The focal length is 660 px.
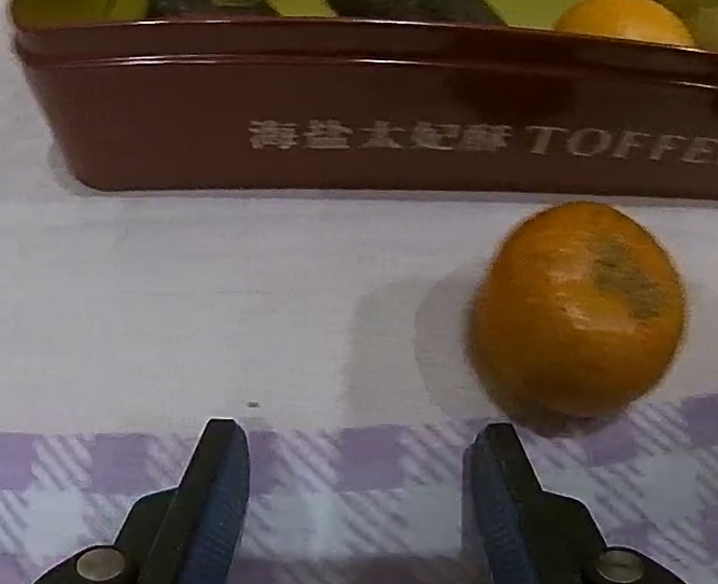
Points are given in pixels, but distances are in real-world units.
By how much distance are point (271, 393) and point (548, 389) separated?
0.06 metres

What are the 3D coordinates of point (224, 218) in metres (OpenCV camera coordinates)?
(-0.032, -0.017, 0.154)

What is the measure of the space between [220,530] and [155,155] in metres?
0.09

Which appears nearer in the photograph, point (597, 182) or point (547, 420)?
point (547, 420)

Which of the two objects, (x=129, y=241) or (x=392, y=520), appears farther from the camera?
(x=129, y=241)

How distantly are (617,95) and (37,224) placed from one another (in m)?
0.14

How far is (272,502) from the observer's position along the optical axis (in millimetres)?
125

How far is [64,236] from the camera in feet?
0.49

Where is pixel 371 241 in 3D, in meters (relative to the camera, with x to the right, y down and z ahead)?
(0.003, -0.012, 0.153)

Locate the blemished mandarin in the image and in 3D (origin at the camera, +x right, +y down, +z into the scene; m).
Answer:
(580, 319), at (0.039, 0.005, 0.113)

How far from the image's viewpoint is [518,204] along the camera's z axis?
0.526 feet

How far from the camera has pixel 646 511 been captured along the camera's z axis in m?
0.13

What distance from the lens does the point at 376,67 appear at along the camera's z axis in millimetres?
124

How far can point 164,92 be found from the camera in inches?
5.07

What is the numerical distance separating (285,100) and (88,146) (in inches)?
1.92

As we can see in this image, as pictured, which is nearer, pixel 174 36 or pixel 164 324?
pixel 174 36

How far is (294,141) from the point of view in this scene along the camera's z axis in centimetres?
14.3

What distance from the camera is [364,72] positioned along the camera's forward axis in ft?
0.41
